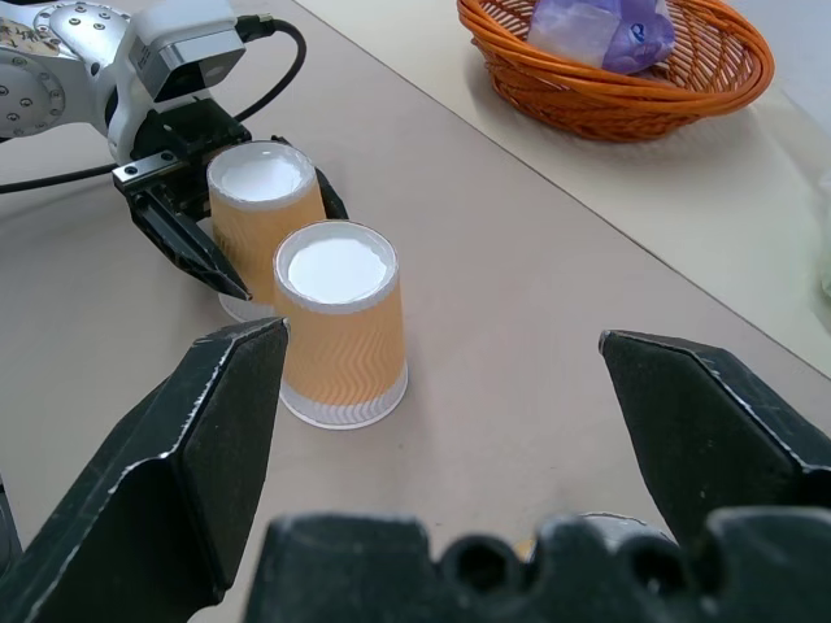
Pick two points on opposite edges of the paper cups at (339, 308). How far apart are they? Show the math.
Actual size ≈ 10.6 cm
Opposite edges: (335, 219), (346, 430)
Size in the image = √((346 − 335)² + (430 − 219)²) = 211 px
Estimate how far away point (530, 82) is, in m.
0.425
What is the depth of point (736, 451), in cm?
6.6
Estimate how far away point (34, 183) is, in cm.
34.3
